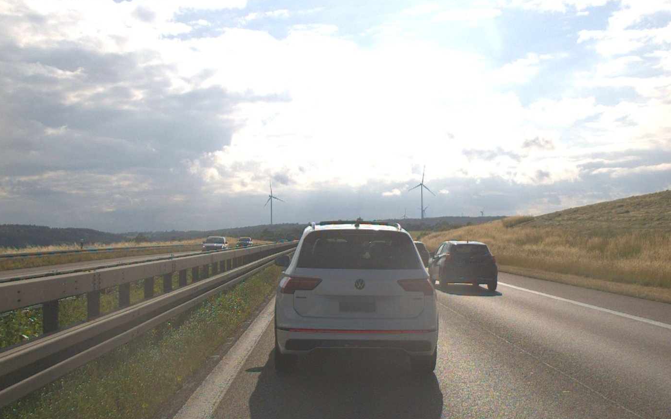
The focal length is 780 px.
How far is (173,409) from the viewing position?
6854mm

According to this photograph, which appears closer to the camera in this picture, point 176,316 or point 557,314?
point 176,316

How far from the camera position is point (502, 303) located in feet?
61.3

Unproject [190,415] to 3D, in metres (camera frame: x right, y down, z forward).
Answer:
(-1.23, 1.66, 6.56)

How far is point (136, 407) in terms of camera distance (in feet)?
21.6

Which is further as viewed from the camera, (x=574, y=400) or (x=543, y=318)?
(x=543, y=318)

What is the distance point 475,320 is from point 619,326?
2.56m

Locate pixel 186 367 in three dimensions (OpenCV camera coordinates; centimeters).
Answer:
(-171, 173, 891)

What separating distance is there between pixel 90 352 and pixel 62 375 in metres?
0.71

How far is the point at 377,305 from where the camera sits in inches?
310

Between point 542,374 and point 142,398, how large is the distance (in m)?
4.46

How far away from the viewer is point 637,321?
49.1 feet

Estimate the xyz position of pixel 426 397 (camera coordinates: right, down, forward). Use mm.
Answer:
(870, 1725, 7433)

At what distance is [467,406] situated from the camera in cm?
727

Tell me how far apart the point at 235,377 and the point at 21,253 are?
1442 inches

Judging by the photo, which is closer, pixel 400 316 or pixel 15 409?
pixel 15 409

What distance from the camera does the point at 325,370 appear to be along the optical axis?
25.8 ft

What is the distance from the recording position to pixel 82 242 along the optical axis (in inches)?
2054

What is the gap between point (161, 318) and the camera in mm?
9547

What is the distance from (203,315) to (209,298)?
179cm

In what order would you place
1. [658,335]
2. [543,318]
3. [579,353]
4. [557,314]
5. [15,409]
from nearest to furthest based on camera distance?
[15,409] → [579,353] → [658,335] → [543,318] → [557,314]

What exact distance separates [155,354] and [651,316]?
442 inches

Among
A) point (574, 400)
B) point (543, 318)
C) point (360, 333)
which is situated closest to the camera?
point (574, 400)
